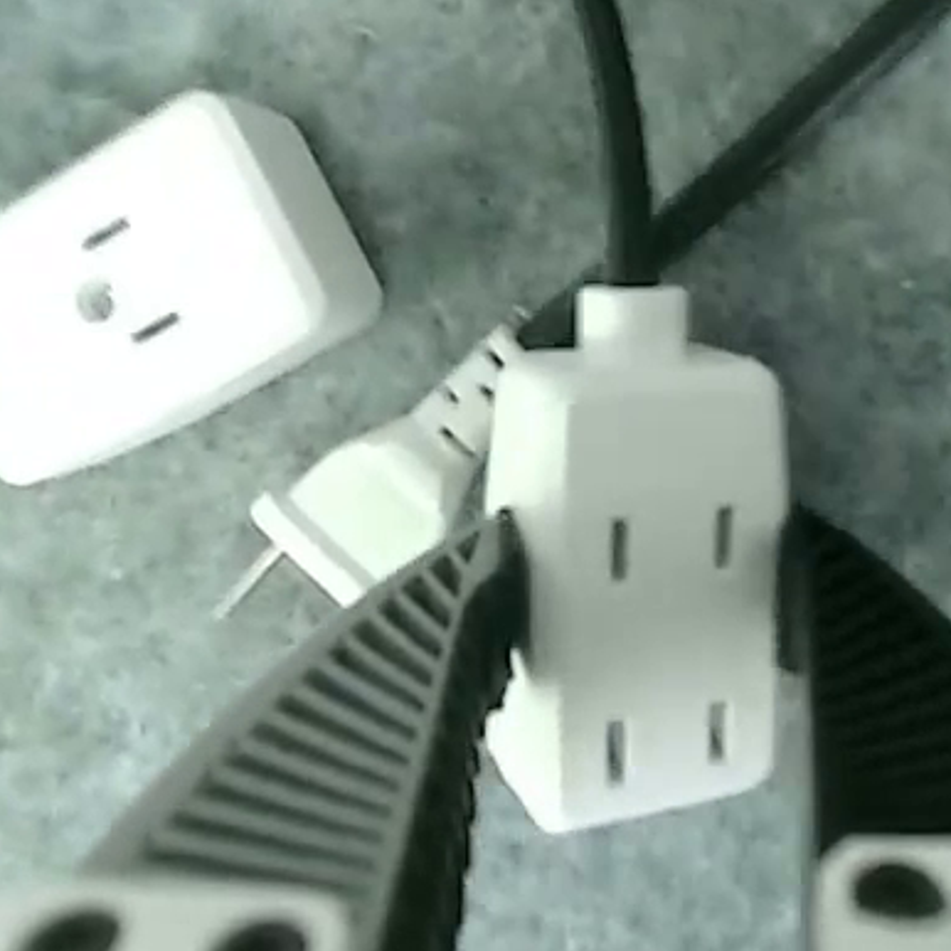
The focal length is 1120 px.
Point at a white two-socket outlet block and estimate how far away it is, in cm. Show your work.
Location: (627, 646)
Edges: (638, 287), (638, 816)
Apparent span = 816 - 287 = 529 px
Real span ≈ 5.1 cm
Depth = focal length * real span / apparent span = 1120 * 5.1 / 529 = 10.8 cm
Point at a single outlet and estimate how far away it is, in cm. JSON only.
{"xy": [121, 311], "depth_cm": 12.1}
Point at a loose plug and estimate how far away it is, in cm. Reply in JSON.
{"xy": [368, 501], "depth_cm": 12.6}
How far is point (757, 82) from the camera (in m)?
0.119
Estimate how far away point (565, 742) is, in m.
0.106
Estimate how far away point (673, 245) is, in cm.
12.1
